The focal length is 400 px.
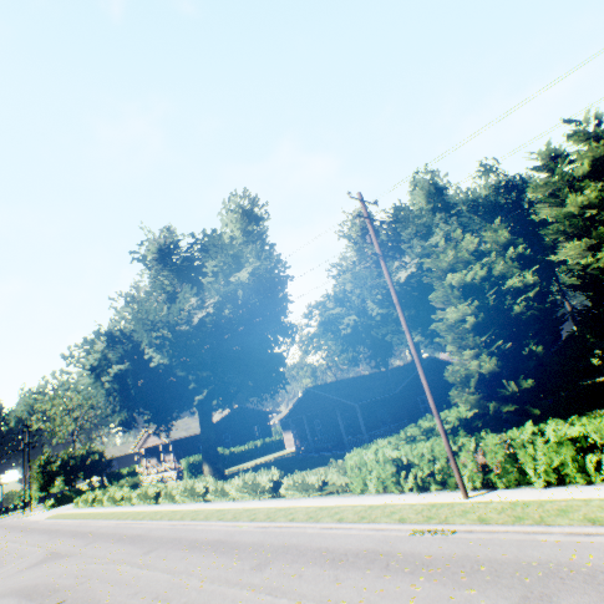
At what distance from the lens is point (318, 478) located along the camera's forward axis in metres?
20.2

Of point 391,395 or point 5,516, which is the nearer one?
point 391,395

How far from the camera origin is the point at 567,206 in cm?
3952

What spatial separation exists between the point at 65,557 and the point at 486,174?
69.8 metres

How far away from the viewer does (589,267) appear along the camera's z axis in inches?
1537

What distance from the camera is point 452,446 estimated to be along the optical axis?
1505 cm

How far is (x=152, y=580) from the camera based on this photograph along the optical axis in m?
13.9

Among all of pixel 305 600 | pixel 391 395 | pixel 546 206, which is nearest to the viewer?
pixel 305 600

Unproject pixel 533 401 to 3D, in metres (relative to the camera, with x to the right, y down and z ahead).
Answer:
(13.50, 5.78, 24.52)

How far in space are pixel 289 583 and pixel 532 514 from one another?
262 inches

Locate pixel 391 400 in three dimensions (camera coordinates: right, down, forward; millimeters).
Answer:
(7724, 8523, 35916)

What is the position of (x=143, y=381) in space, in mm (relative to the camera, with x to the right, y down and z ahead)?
(-12422, 6187, 30987)

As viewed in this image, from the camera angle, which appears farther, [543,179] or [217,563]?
[543,179]

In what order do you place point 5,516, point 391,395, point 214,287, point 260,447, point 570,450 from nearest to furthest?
point 570,450
point 214,287
point 391,395
point 260,447
point 5,516

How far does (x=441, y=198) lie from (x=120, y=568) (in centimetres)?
4503

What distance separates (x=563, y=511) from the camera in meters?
11.0

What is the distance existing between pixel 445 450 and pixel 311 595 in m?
7.52

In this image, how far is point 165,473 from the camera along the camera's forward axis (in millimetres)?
47270

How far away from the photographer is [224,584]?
12.0 metres

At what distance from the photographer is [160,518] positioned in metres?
24.7

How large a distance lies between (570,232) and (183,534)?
4170cm

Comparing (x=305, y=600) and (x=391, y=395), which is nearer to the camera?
(x=305, y=600)

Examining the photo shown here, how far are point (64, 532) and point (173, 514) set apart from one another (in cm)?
1171
